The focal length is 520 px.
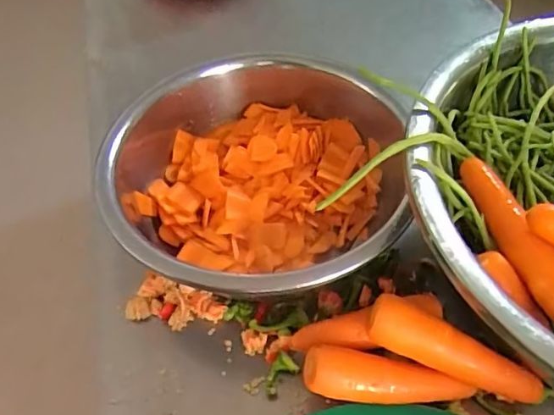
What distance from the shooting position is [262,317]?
24.05 inches

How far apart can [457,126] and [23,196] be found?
2.451m

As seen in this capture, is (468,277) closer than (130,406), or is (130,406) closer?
(468,277)

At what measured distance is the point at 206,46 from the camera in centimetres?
105.3

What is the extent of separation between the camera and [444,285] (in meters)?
0.616

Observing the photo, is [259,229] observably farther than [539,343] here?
Yes

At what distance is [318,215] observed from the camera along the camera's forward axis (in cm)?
67.6

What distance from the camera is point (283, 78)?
82.0 centimetres

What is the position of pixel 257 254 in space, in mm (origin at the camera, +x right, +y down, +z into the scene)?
(-22, 58, 650)

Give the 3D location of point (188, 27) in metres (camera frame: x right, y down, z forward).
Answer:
(-0.169, -0.353, 1.052)

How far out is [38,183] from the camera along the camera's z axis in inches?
103.07

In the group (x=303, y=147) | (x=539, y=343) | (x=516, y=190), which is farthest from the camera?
(x=303, y=147)

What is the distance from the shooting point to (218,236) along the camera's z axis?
661 mm

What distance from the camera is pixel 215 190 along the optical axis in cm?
68.6

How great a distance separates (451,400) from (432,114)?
0.308m

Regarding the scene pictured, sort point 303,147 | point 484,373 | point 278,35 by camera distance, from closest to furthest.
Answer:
point 484,373, point 303,147, point 278,35

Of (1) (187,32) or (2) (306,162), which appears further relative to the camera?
(1) (187,32)

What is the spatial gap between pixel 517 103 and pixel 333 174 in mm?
270

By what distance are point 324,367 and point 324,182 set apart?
26.4cm

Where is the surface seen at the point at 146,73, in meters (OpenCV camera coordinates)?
(-0.218, -0.228, 0.924)

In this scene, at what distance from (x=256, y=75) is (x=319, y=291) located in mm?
379

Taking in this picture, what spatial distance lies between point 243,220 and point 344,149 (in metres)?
0.177

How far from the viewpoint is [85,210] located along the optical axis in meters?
2.596
